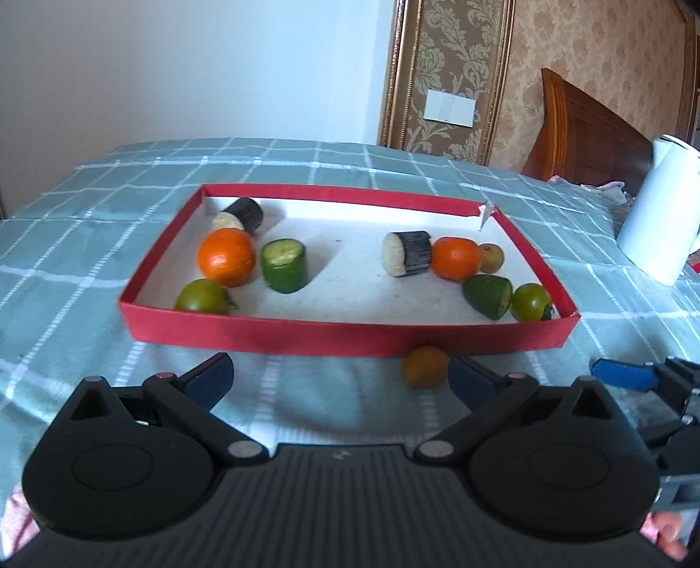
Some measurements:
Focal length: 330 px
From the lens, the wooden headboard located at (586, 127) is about 93.2cm away.
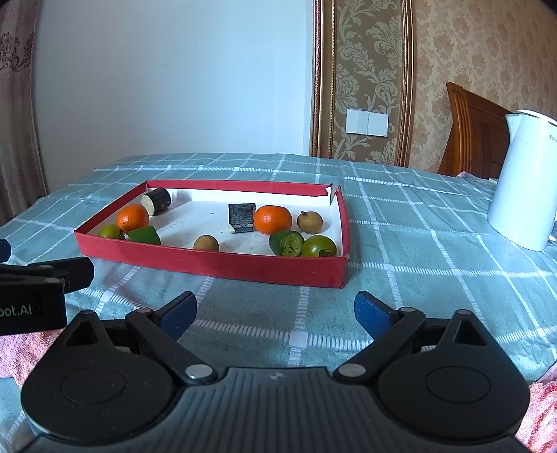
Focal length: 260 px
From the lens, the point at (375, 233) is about 32.9cm away.
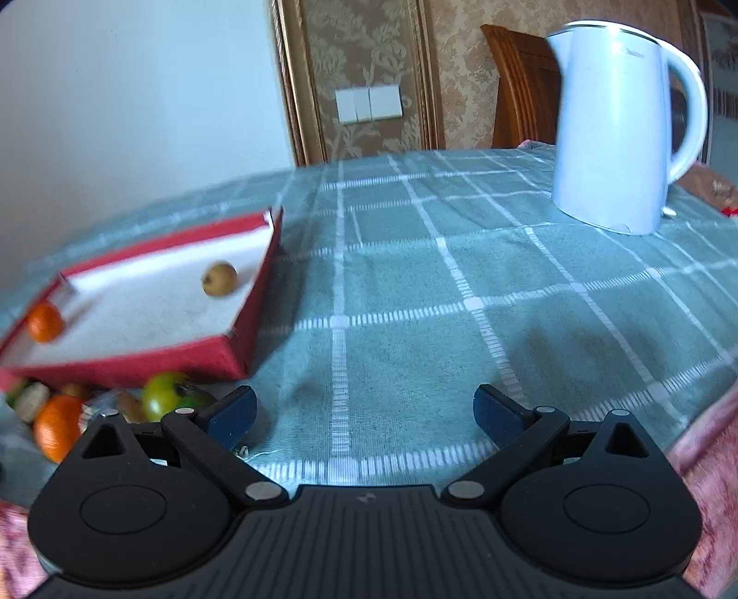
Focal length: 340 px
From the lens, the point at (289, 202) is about 45.0cm away.
